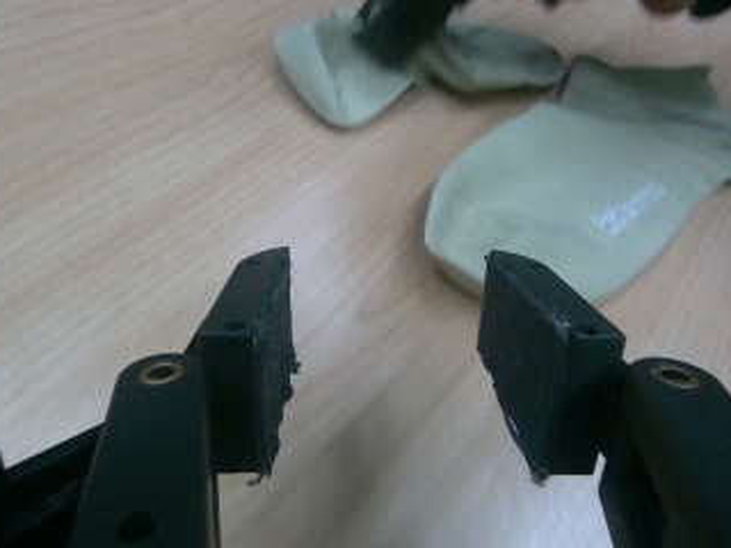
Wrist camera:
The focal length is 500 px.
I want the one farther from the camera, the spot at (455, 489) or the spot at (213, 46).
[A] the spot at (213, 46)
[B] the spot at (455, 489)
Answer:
A
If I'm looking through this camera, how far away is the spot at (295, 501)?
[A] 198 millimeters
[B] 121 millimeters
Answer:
B
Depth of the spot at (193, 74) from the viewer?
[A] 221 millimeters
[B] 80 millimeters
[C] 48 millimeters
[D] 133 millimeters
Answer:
A
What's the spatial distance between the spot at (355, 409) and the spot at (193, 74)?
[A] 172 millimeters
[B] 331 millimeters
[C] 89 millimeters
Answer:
A
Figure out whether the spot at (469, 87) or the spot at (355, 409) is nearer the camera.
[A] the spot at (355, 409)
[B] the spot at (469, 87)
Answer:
A
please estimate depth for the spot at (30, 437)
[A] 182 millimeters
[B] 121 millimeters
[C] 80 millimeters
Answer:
B
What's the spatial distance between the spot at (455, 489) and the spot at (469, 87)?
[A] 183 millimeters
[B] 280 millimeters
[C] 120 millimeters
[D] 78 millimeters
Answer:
A
